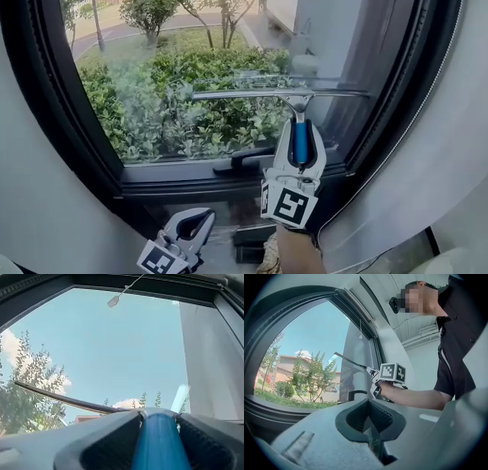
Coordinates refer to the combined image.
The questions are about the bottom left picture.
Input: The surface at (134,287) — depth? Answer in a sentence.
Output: I'd say 20.3 inches.
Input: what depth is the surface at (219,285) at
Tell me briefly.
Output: About 15.2 inches from the camera.
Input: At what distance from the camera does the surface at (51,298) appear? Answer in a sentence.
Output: That's 20.1 inches.
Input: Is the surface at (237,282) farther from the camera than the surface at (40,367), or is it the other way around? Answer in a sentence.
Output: The surface at (40,367) is further.
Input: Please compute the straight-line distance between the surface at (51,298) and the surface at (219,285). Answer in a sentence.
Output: I'd say 26.0 inches.
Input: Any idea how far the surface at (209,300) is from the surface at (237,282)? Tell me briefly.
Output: Close to 5.5 inches.
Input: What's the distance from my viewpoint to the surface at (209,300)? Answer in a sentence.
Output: Its depth is about 18.2 inches.
